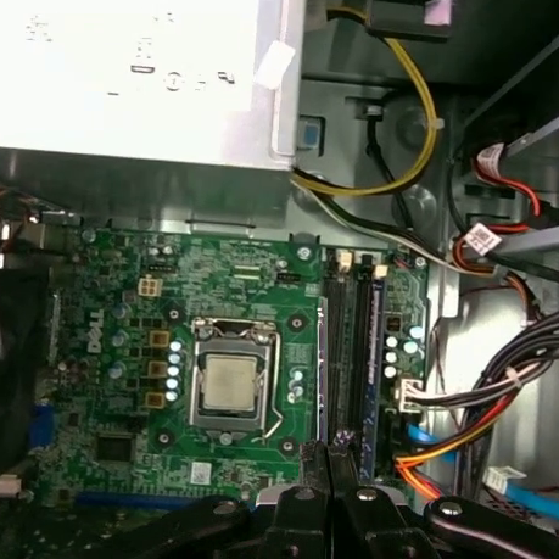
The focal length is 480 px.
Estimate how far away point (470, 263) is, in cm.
28.6
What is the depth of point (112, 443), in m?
0.29
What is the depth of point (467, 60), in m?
0.27
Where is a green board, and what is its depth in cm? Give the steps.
Pixel: (134, 291)
Edge pixels: (48, 365), (314, 382)
Apparent size = √((314 - 48)² + (382 - 365)²) = 267 px
Real size ≈ 16.2 cm
Distance from the camera = focal length · real size / apparent size = 480 · 16.2 / 267 = 29.1 cm
